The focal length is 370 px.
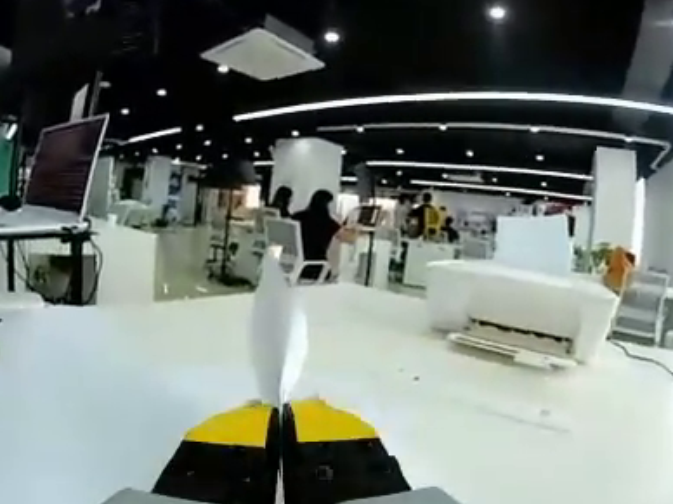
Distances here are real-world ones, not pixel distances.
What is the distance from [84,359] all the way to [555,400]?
2.152ft

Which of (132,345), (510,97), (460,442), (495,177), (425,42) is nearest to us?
(460,442)

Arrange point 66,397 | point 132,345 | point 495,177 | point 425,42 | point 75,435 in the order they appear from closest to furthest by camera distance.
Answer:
point 75,435 < point 66,397 < point 132,345 < point 425,42 < point 495,177

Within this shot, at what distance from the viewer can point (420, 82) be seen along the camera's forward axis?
400.2 cm

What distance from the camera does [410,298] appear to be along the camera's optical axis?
113.0 centimetres

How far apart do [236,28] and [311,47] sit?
2.455ft

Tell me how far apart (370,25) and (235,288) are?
328.7cm

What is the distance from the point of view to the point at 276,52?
307.7cm

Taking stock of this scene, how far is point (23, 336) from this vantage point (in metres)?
0.365

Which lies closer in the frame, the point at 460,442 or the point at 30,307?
the point at 460,442

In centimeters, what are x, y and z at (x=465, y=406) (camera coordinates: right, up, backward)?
(17.5, -20.0, -43.1)

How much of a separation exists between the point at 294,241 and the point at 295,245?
3.4cm

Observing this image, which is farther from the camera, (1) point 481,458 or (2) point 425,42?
(2) point 425,42

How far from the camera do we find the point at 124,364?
0.392 meters

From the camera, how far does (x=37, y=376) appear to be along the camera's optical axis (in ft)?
0.955

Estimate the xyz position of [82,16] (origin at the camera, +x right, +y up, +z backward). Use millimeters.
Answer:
(-564, 553, -562)

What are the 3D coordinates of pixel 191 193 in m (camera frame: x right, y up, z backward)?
(-2.151, 0.885, -5.129)

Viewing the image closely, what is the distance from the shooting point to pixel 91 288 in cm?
174.6

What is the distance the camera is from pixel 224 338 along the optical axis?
56.9cm

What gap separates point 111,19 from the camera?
0.555 m

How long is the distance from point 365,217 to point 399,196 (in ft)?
6.985

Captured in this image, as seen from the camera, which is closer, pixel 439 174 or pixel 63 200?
pixel 63 200

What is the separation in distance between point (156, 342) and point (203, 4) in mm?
3217
